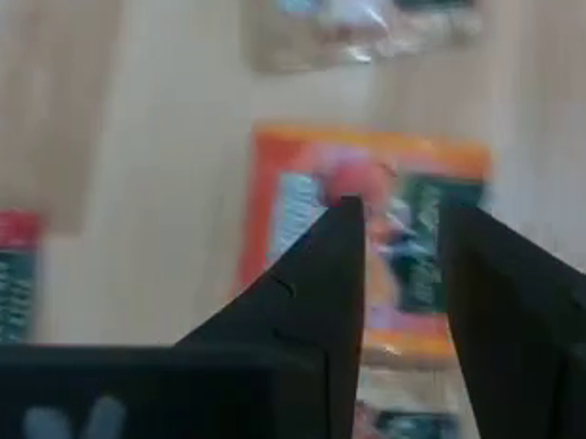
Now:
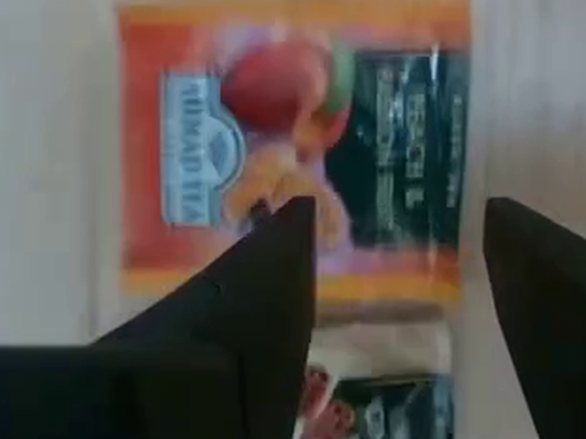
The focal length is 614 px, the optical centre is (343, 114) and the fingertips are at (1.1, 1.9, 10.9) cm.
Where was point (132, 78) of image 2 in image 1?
[259, 173]
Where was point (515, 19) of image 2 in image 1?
[518, 167]
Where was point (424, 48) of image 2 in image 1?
[456, 176]
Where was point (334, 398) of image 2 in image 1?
[371, 425]
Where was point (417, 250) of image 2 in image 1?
[437, 318]
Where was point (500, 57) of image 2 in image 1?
[506, 193]
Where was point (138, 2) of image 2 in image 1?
[270, 123]
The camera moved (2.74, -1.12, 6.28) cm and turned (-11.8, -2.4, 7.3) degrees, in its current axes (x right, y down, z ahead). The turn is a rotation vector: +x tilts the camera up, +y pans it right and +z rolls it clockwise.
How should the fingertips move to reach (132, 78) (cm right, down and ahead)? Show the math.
Match in image 1: (259, 173)
Lens distortion: small
Without the rotation = (259, 173) rotated by (11.8, 2.4, -7.3) degrees = (285, 55)
Shift in x = 285 - 132 = 153 px
Pixels from centre = 285 - 343 = -58 px
Depth = (focal length · move right - pixels from centre · move ahead) / shift = (614 · 2.74 - (-58) · 6.28) / 153 = (1682.36 - (-364.24)) / 153 = 2046.6 / 153 = 13.4 cm
Right of the camera = (x - centre x) · depth / focal length = (132 - 343) · 13.4 / 614 = -4.6 cm
Down from the camera = (y - centre y) · depth / focal length = (78 - 114) · 13.4 / 614 = -0.8 cm
Offset = (right, down, depth) - fingertips = (-4.6, -0.8, 13.4) - (1.1, 1.9, 10.9) = (-5.7, -2.7, 2.5) cm
Is that point where the fingertips would close? no
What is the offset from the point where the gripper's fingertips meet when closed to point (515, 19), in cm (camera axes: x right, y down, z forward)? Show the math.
Match in image 1: (518, 167)
Lens distortion: small
Without the rotation = (518, 167) rotated by (11.8, 2.4, -7.3) degrees = (545, 15)
Shift in x = 545 - 515 = 30 px
Pixels from centre = 545 - 343 = 202 px
Depth = (focal length · move right - pixels from centre · move ahead) / shift = (614 · 2.74 - 202 · 6.28) / 30 = (1682.36 - 1268.56) / 30 = 413.8 / 30 = 13.8 cm
Right of the camera = (x - centre x) · depth / focal length = (515 - 343) · 13.8 / 614 = 3.9 cm
Down from the camera = (y - centre y) · depth / focal length = (19 - 114) · 13.8 / 614 = -2.1 cm
Offset = (right, down, depth) - fingertips = (3.9, -2.1, 13.8) - (1.1, 1.9, 10.9) = (2.8, -4.0, 2.9) cm
Is that point where the fingertips would close? no
